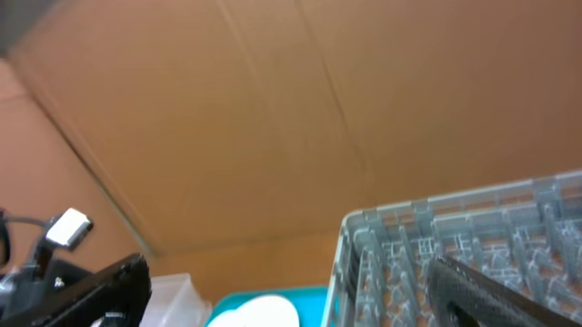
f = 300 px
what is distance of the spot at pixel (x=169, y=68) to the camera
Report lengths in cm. 67.6 centimetres
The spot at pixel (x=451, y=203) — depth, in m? 0.522 metres
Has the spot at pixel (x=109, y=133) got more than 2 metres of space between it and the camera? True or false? false
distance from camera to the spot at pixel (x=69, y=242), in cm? 34.8 centimetres
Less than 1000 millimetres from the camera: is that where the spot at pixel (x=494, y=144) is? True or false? true
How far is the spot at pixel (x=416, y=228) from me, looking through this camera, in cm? 56.6 centimetres
